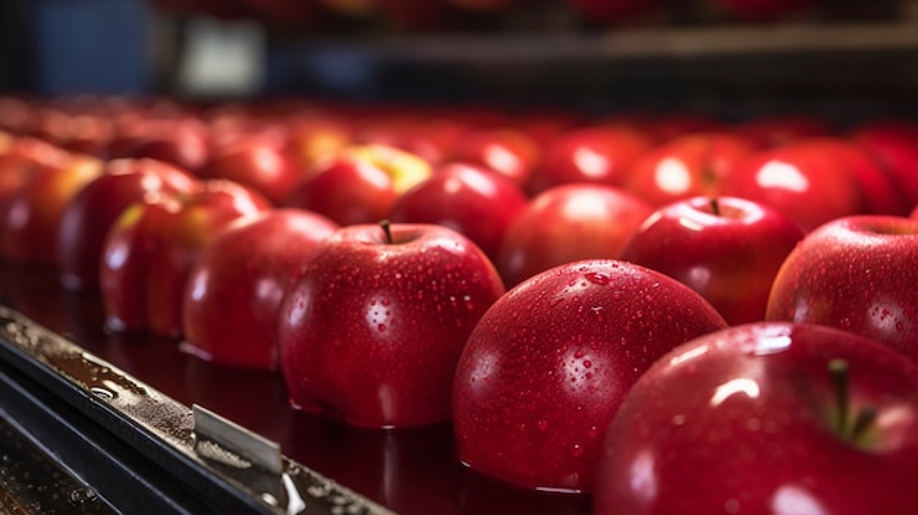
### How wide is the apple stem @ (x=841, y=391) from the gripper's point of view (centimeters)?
0.3 centimeters

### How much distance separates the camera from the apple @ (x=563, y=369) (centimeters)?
47.1 centimeters

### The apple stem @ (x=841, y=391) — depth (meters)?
0.385 meters

